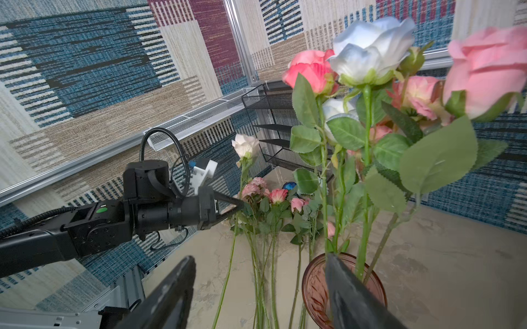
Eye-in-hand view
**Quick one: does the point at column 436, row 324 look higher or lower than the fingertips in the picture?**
lower

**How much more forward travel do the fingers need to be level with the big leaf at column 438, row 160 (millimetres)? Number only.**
78

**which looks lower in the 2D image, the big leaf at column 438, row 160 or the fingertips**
the fingertips

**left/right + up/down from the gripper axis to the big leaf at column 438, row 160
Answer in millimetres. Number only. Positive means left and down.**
[-147, -21]

